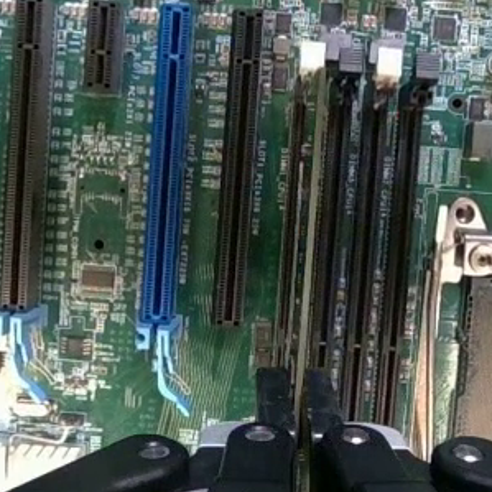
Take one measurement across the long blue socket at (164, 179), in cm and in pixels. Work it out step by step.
Physical span ≈ 10.7 cm
Opposite edges: (162, 390), (166, 3)
Span in pixels = √((166 − 162)² + (390 − 3)²) = 387 px
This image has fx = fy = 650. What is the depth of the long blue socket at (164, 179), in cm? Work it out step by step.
Distance = focal length × physical span / span in pixels = 650 × 10.7 / 387 = 18.0 cm
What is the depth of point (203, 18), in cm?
18.7
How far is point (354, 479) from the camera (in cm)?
9.7
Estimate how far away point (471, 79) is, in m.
0.188
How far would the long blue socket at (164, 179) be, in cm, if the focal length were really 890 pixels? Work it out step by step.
Distance = focal length × physical span / span in pixels = 890 × 10.7 / 387 = 24.6 cm
